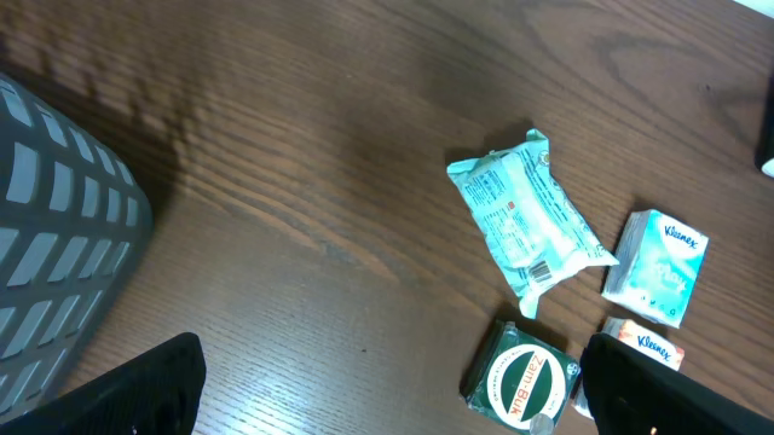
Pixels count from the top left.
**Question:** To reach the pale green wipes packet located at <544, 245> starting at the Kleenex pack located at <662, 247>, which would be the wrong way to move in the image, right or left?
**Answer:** right

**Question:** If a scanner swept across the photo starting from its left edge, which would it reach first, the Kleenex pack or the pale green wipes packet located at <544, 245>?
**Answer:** the pale green wipes packet

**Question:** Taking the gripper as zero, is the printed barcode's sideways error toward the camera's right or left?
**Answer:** right

